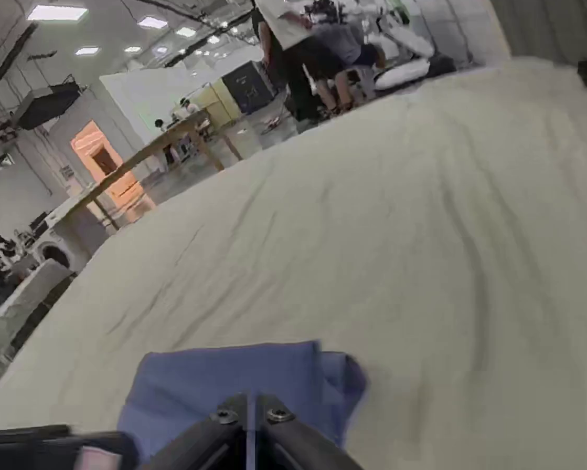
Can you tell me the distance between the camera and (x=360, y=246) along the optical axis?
14.04 inches

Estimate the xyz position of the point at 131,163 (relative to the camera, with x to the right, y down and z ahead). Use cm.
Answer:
(-113.3, -54.0, 188.0)

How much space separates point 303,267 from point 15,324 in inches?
78.30

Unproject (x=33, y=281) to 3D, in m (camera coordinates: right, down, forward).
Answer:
(-1.785, 0.270, 1.498)

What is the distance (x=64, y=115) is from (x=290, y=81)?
6.735m

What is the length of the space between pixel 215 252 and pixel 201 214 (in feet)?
0.969

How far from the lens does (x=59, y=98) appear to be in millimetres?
5029

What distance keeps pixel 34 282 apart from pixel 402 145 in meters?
2.246

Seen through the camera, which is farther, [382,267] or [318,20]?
[318,20]

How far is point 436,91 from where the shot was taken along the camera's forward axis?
79.4 centimetres

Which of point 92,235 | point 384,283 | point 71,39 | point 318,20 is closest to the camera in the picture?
point 384,283

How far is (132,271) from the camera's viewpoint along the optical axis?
697 mm

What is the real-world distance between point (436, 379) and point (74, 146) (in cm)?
882.3

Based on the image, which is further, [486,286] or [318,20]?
[318,20]

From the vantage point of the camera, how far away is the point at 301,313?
306mm

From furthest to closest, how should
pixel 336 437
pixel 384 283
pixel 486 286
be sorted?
pixel 384 283 > pixel 486 286 > pixel 336 437

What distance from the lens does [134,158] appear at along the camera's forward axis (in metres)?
1.862

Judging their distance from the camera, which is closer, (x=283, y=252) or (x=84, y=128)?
(x=283, y=252)

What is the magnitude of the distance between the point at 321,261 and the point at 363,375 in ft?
0.567

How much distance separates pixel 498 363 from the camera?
0.169m

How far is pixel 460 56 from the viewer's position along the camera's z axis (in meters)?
2.658

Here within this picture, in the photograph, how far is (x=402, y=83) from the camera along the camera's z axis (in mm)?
2079

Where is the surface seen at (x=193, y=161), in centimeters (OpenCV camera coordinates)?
(-211.3, -162.7, 607.4)
